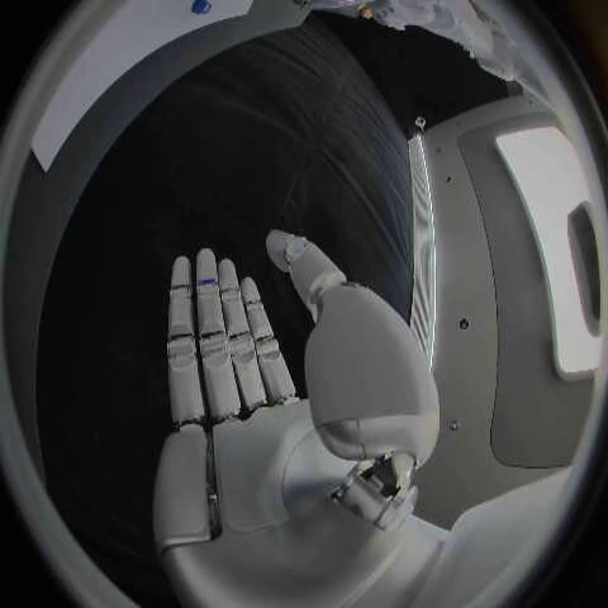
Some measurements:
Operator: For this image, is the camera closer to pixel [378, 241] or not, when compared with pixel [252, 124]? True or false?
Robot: false
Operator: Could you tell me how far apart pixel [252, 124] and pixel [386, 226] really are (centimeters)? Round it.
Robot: approximately 117 cm
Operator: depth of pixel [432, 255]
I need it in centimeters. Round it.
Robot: approximately 151 cm
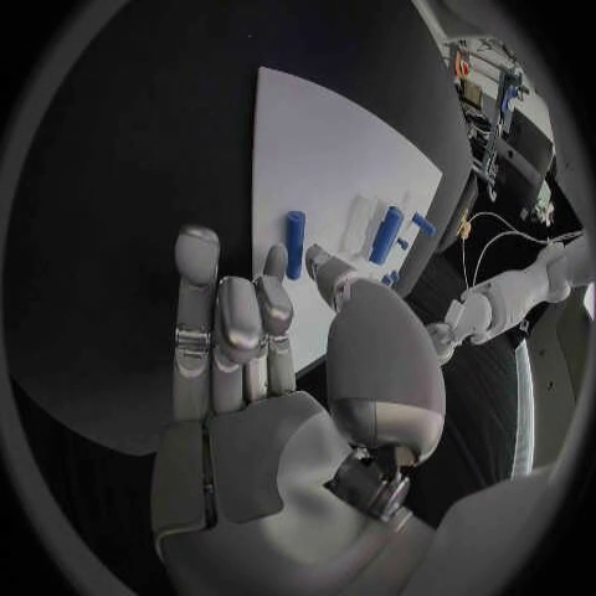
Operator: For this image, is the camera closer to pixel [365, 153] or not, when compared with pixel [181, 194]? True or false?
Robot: false
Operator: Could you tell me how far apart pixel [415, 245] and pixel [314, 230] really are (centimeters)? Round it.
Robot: approximately 36 cm
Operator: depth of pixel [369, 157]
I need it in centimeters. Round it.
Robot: approximately 13 cm
